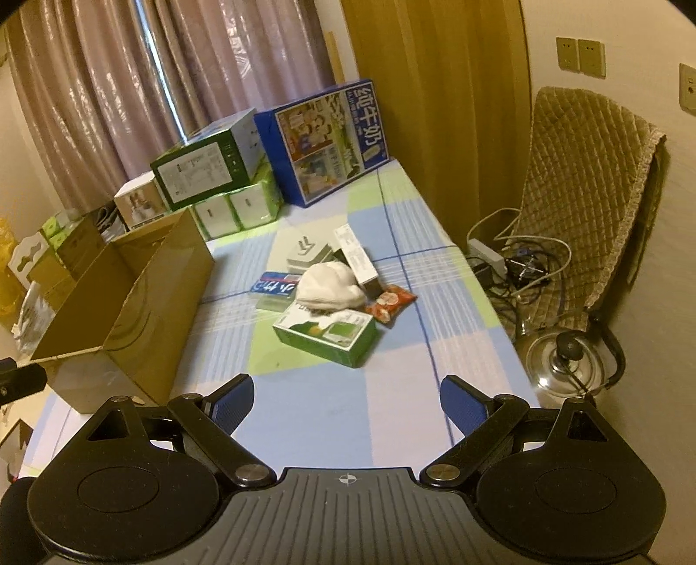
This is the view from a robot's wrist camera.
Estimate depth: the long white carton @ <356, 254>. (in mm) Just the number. 444
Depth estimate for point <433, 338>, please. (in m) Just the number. 0.367
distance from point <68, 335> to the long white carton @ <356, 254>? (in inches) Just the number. 19.6
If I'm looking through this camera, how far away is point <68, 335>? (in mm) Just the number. 395
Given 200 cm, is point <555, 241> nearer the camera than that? yep
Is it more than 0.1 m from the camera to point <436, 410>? yep
